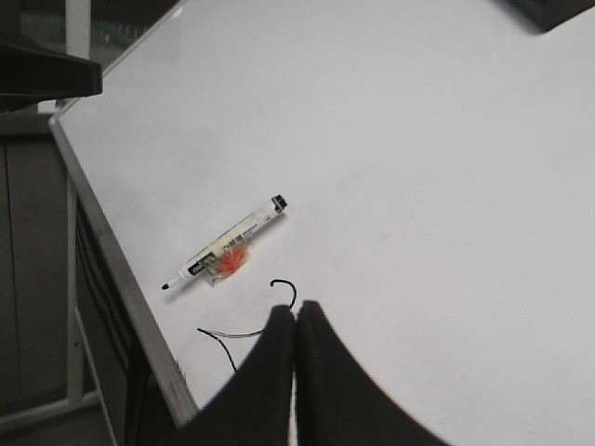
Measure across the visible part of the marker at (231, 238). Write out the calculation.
Real size ≈ 13.9 cm
Opposite edges: (163, 289), (285, 199)
Size in the image = √((285 - 163)² + (289 - 199)²) = 152 px
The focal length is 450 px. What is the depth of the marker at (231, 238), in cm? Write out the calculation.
Depth = focal length · real size / size in the image = 450 · 13.9 / 152 = 41.2 cm
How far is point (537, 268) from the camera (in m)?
0.29
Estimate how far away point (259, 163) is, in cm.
48.4
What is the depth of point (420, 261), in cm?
33.3
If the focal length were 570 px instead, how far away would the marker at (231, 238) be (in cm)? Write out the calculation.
Depth = focal length · real size / size in the image = 570 · 13.9 / 152 = 52.1 cm
